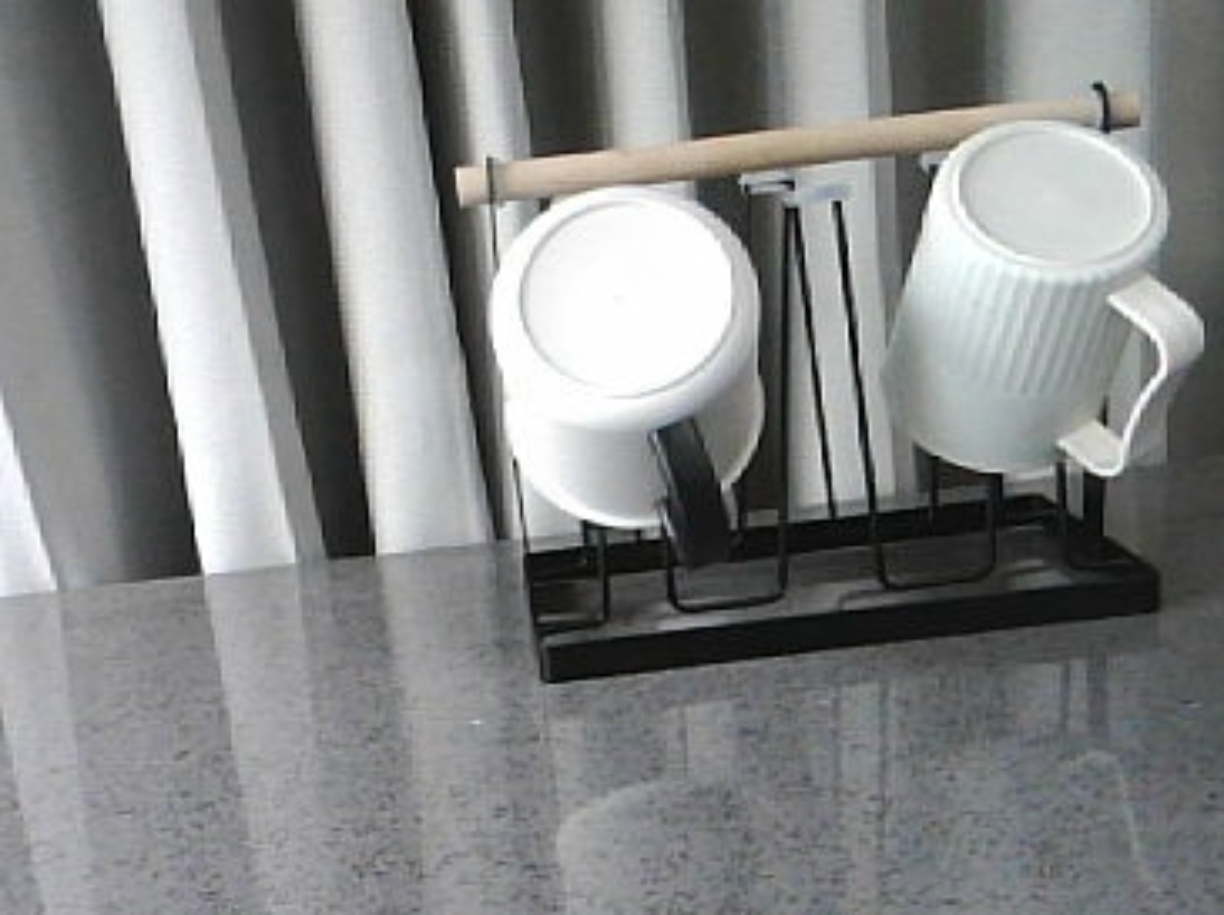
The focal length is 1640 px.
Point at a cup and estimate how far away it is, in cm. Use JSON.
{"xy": [1031, 293], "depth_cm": 53.4}
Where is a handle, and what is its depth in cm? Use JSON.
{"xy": [1148, 303], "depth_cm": 53.1}
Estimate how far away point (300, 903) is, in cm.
44.2
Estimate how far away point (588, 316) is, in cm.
52.7
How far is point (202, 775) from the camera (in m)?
0.537
